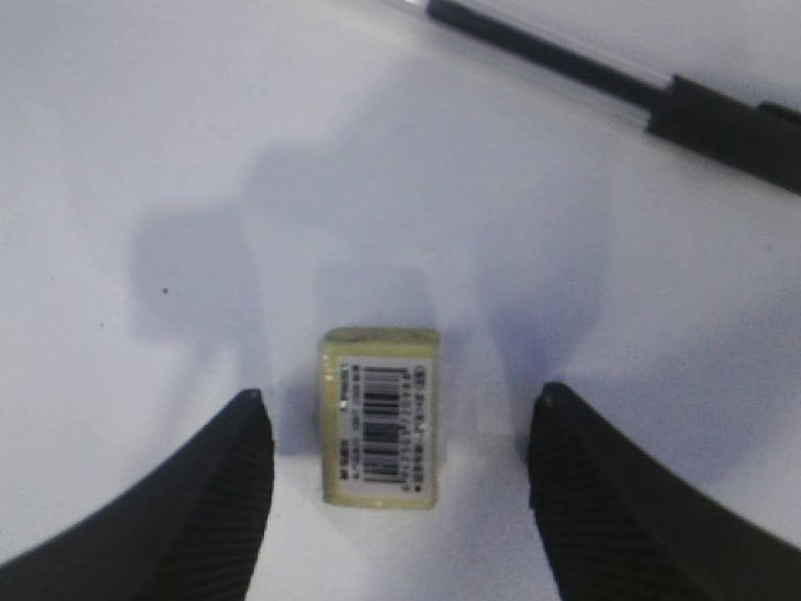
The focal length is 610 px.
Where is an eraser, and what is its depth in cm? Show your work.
Position in the image: (379, 431)
Endpoints: (378, 507), (381, 327)
Span in the image = √((381 - 378)² + (507 - 327)²) = 180 px
Actual span ≈ 3.4 cm
Distance = focal length × actual span / span in the image = 610 × 3.4 / 180 = 11.5 cm
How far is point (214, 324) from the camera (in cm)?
12.6
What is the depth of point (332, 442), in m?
0.115
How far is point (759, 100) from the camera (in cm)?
10.8
